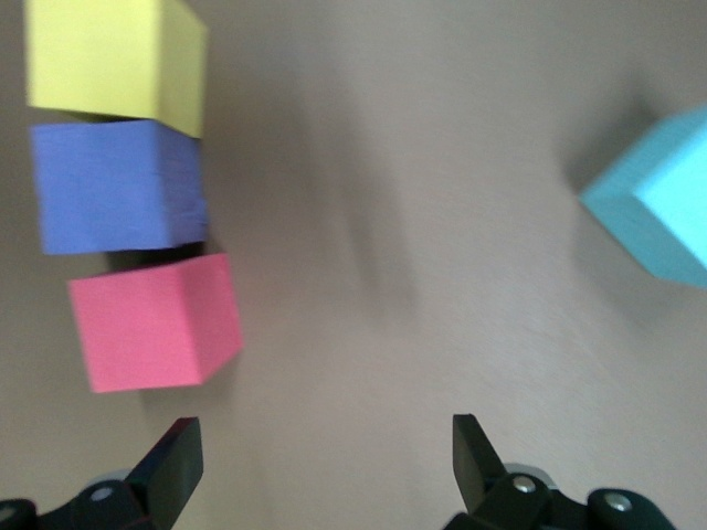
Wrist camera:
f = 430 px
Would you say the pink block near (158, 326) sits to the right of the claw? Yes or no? no
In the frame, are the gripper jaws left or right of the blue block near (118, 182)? right
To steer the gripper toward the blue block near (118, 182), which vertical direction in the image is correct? up
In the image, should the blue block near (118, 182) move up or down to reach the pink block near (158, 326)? down
